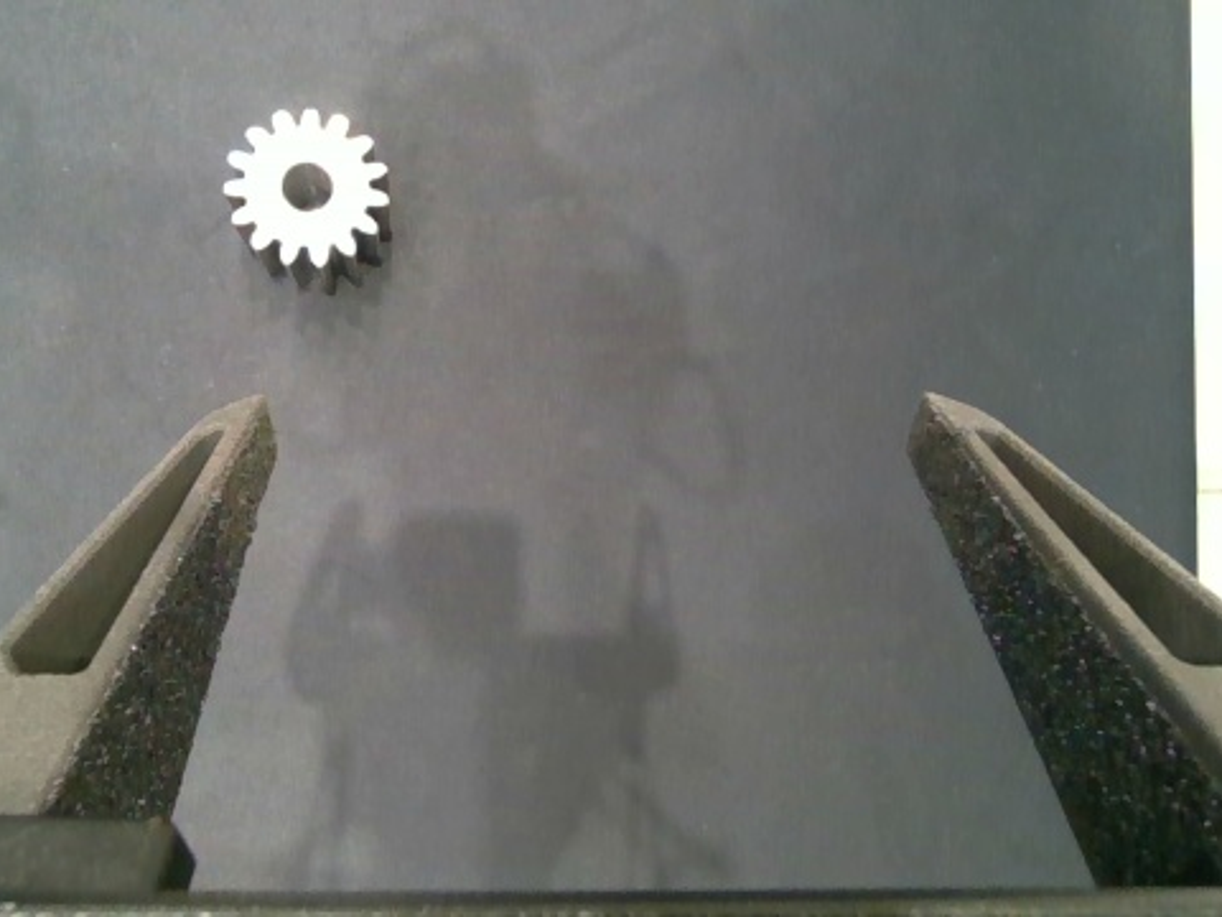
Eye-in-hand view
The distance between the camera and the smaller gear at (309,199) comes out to 27.6 centimetres.
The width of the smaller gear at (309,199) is 4.9 centimetres.
